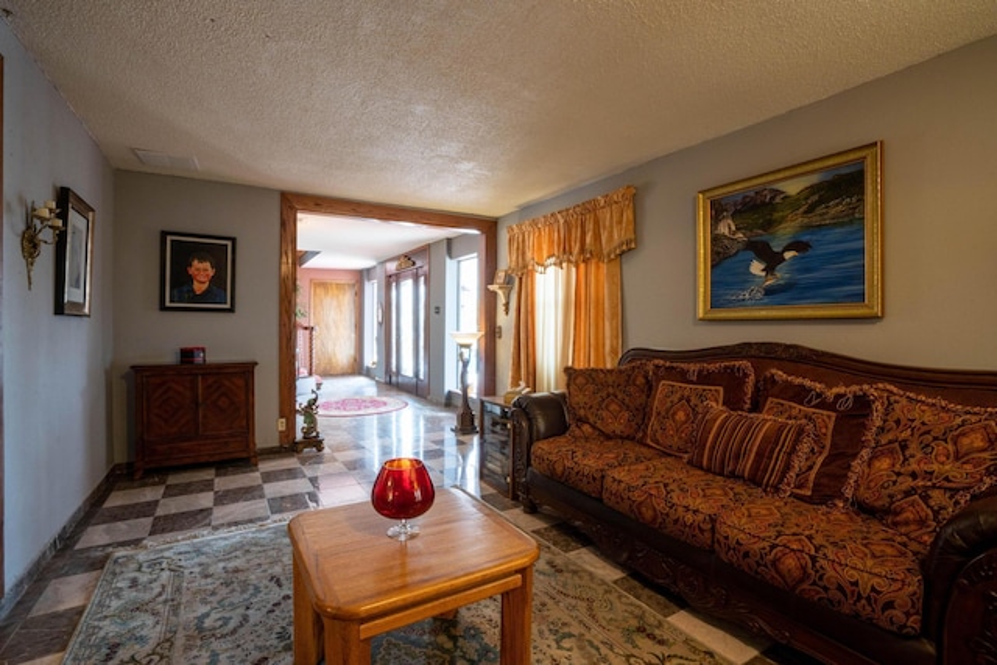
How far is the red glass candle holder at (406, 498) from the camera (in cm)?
154.3
